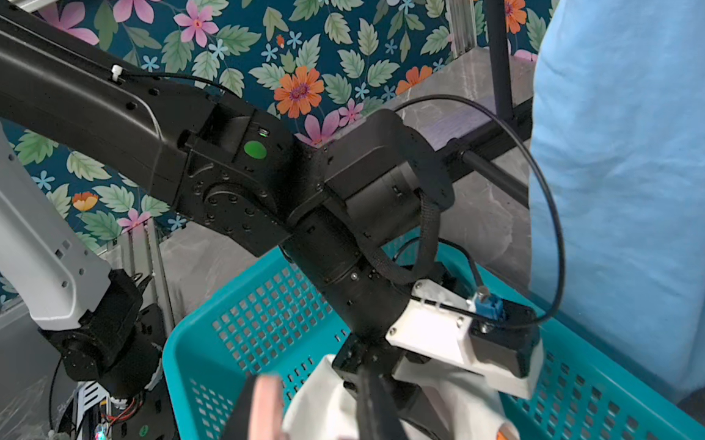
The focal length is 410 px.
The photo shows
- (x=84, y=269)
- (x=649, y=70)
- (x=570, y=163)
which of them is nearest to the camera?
(x=649, y=70)

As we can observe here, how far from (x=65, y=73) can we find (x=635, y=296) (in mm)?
396

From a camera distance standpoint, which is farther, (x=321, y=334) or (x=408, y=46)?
(x=408, y=46)

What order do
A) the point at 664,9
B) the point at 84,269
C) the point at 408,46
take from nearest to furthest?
the point at 664,9 < the point at 84,269 < the point at 408,46

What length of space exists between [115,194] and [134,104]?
1.806 ft

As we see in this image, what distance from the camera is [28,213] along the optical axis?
0.321 m

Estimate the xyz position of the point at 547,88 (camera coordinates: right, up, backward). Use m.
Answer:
(0.114, 0.075, -0.254)

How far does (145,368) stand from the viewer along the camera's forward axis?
0.468 metres

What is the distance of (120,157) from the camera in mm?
229

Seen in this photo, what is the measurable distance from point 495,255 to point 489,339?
0.256m

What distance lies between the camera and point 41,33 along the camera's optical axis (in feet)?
0.714

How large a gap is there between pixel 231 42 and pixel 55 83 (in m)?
0.499

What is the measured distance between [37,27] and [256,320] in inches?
12.58

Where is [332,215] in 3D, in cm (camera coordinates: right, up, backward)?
(-1.3, 0.4, -26.2)

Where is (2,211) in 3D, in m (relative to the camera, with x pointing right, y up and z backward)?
(-0.281, 0.005, -0.299)

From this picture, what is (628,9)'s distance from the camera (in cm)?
20.3

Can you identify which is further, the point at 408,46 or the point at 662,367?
the point at 408,46

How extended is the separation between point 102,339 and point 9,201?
165 millimetres

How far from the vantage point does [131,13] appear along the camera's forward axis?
1.839 feet

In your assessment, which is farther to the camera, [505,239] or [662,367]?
[505,239]

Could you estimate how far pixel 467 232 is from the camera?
0.535 m

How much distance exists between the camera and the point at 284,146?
269 millimetres

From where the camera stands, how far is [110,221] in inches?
27.78
